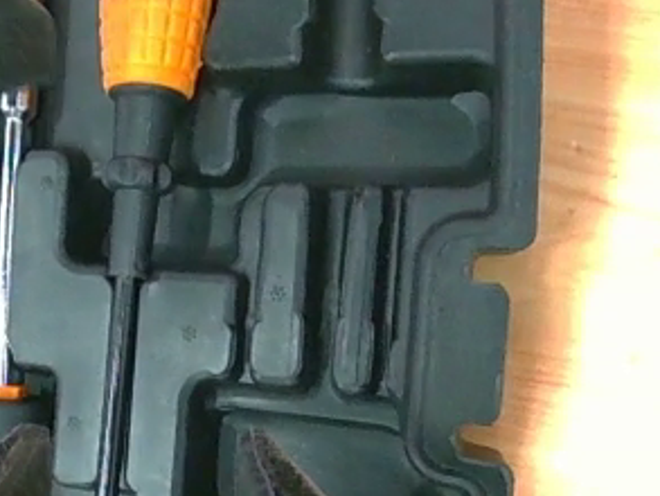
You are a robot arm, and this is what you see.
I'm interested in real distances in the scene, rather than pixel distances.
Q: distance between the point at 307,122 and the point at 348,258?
36 millimetres.
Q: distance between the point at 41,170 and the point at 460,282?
102 millimetres.
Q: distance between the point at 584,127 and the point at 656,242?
28 millimetres.
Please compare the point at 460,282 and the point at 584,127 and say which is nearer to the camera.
The point at 460,282.
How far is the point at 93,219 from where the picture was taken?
209 millimetres.
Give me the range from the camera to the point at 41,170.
206 millimetres.
